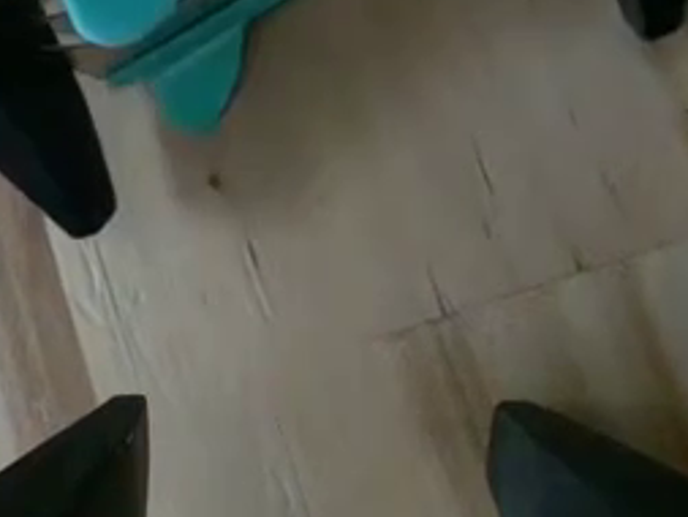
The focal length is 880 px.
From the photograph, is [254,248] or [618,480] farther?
[254,248]

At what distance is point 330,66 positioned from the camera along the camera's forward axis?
0.124 m

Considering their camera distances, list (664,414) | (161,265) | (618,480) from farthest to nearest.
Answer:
(161,265), (664,414), (618,480)

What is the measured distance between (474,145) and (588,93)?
0.015 m

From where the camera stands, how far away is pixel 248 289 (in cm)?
12.6

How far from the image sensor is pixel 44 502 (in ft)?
0.235

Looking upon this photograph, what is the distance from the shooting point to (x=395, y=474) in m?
0.119

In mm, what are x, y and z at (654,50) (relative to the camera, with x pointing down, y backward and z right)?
(-25, -111, 37)

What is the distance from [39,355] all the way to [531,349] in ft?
0.250

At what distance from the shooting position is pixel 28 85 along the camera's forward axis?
0.113 meters

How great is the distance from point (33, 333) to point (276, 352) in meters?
0.042

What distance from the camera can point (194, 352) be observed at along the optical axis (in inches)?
5.06

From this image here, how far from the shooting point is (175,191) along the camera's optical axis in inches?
5.13

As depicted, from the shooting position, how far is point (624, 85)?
11.2 centimetres

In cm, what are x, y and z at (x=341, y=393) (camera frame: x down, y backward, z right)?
(1.9, -12.2, -0.1)

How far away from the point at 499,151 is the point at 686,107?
22mm

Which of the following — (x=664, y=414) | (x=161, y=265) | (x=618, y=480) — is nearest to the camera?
(x=618, y=480)

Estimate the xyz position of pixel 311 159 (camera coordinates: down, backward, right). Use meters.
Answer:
(-0.014, -0.124, -0.005)

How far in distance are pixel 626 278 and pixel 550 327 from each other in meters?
0.011

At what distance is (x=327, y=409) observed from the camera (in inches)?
4.82

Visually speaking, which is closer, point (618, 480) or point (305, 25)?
point (618, 480)

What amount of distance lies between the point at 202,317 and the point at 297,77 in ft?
0.121

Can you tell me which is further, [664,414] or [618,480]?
[664,414]
